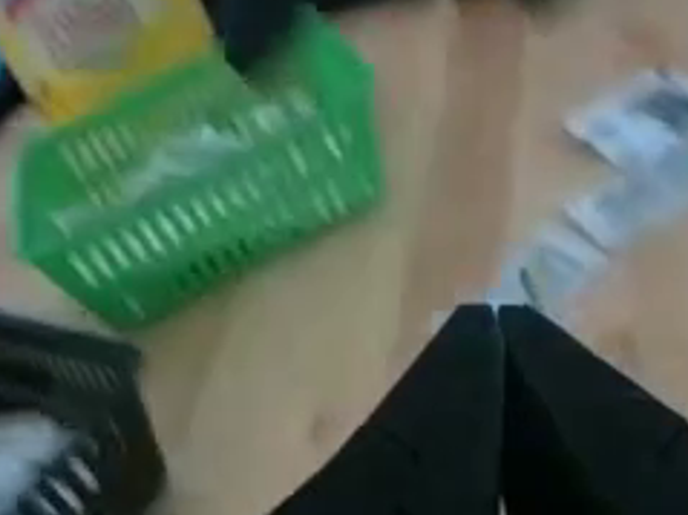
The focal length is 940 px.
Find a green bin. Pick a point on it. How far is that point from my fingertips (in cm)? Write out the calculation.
Where the fingertips would meet: pixel (501, 356), depth ≈ 11.0 cm
Green bin: pixel (136, 240), depth ≈ 35.8 cm
Ahead = object depth - fingertip depth = 35.8 - 11.0 = 24.8 cm
Right of the fingertips ≈ -11.7 cm
Down from the fingertips ≈ -0.1 cm
Distance = sqrt(ahead^2 + right^2 + down^2) = sqrt(24.8^2 + (-11.7)^2 + (-0.1)^2) = 27.4 cm
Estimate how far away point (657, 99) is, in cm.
38.6
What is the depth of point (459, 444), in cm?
7.1
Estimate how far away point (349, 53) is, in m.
0.38
